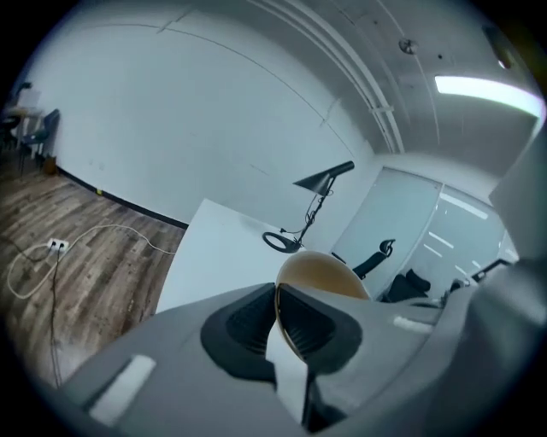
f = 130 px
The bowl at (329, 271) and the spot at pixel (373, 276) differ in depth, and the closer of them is the bowl at (329, 271).
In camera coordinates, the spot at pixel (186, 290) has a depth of 176 millimetres.
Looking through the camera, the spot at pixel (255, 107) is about 1128 millimetres away.
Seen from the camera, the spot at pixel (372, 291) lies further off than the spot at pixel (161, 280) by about 654 millimetres.
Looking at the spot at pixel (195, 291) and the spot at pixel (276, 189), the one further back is the spot at pixel (276, 189).
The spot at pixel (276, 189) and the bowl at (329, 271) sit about 1516 millimetres from each other.
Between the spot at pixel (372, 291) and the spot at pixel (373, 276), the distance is 218 millimetres.
